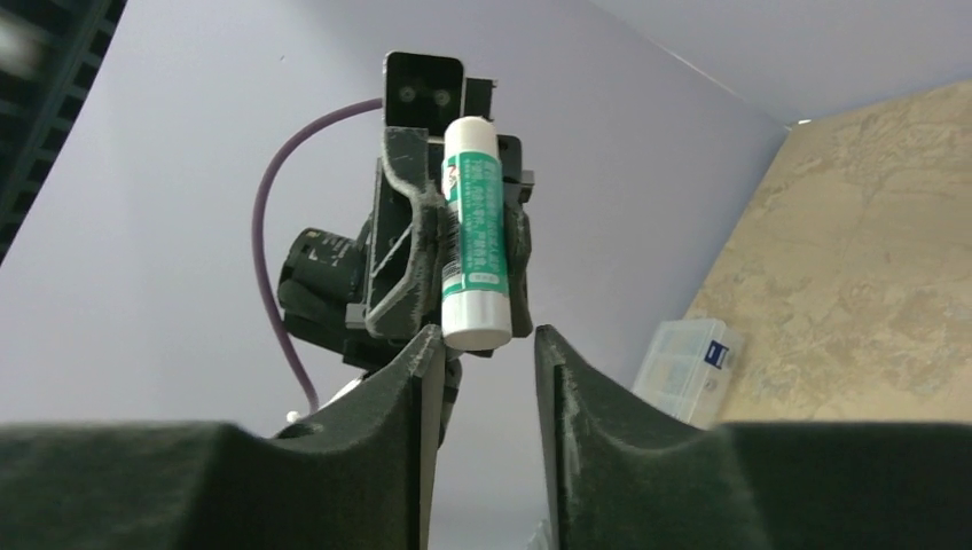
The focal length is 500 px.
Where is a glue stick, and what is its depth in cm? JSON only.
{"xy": [477, 325], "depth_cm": 13.1}
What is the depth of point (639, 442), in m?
0.07
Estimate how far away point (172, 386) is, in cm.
76.3
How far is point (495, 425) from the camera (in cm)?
79.7
